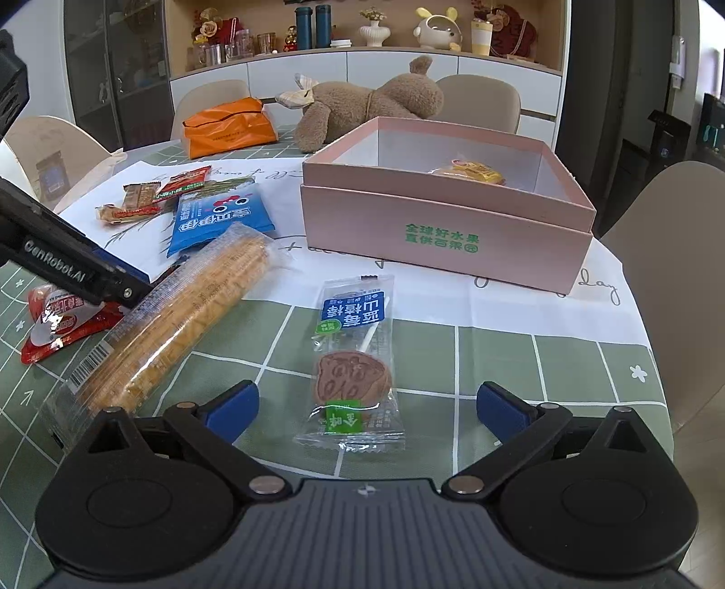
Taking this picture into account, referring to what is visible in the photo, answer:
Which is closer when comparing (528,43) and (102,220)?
(102,220)

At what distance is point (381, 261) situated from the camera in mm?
240

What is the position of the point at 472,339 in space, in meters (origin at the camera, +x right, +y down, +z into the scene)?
(0.060, 0.019, 0.184)

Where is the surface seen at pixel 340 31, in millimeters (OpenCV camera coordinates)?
(-114, -1202, 1117)

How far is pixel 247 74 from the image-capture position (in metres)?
1.089

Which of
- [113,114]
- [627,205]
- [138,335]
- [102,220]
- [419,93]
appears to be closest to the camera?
[138,335]

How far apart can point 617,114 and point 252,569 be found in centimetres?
330.4

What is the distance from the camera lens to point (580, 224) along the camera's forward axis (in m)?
0.178

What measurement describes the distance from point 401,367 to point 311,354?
47 mm

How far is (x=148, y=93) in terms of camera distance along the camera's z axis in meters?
1.141

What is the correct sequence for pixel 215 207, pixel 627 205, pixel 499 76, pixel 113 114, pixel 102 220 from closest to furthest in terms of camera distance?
pixel 215 207 → pixel 102 220 → pixel 499 76 → pixel 113 114 → pixel 627 205

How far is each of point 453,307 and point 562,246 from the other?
84 millimetres

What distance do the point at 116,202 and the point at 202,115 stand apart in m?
0.213

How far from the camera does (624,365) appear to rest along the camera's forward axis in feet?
0.535

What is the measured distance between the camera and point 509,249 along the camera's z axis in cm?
20.5

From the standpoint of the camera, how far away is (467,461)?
130 mm

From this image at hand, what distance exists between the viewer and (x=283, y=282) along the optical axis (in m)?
0.223

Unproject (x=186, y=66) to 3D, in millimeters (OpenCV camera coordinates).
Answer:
(-859, -1145, 1136)

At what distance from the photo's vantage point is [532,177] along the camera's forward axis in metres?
0.335

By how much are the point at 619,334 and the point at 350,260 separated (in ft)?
0.657

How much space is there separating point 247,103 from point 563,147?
3.167 metres

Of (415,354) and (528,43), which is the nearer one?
(415,354)

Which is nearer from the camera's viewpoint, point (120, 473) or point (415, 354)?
point (120, 473)
